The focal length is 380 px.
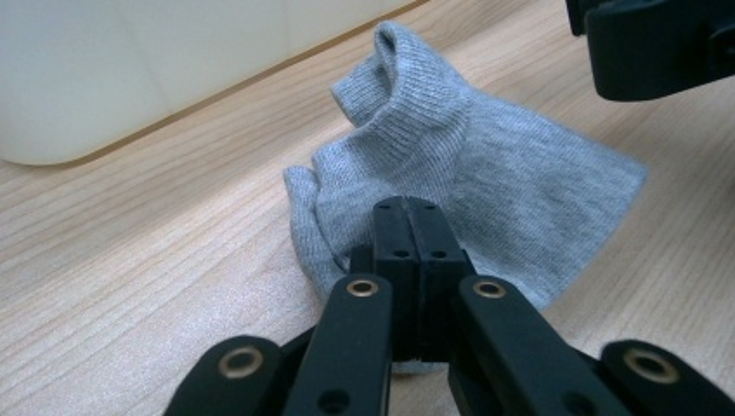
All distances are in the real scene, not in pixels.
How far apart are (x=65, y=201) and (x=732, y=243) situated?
0.23 m

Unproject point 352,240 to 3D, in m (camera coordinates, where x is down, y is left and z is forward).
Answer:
(0.008, 0.003, 0.088)

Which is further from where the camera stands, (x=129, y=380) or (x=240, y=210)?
(x=240, y=210)

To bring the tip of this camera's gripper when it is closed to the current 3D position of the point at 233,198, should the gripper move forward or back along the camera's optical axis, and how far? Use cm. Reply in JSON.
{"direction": "forward", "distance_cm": 1.8}

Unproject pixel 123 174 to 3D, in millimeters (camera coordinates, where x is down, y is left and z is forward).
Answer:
(-12, 88, 135)

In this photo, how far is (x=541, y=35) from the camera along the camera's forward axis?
0.653 ft

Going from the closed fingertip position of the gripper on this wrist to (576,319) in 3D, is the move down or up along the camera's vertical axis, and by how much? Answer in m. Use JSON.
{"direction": "down", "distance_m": 0.027}

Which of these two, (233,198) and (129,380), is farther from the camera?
(233,198)

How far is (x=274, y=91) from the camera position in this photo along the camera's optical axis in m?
0.17

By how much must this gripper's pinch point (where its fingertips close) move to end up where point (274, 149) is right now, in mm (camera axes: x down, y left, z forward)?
(-29, 46, 32)

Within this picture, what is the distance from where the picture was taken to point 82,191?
13.0 cm

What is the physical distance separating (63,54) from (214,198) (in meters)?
0.06

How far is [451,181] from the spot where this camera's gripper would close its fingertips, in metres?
0.03

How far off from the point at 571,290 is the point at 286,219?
93mm

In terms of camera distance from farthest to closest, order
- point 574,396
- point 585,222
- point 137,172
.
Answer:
point 137,172 → point 585,222 → point 574,396

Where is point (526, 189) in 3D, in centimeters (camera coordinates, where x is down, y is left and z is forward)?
(-0.4, -3.7, 8.6)

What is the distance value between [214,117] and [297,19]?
0.05 metres

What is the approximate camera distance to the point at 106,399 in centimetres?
9.4

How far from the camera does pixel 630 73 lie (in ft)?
0.34

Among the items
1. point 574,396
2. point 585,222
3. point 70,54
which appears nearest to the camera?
point 574,396

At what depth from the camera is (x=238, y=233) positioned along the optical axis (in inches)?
4.84

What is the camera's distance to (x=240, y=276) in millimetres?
114

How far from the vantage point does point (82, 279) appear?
111 mm

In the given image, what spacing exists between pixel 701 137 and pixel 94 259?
9.26 inches

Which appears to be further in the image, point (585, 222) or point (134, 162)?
point (134, 162)

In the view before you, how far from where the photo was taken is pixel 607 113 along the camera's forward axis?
0.17m

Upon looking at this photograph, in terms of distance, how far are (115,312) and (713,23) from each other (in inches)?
7.07
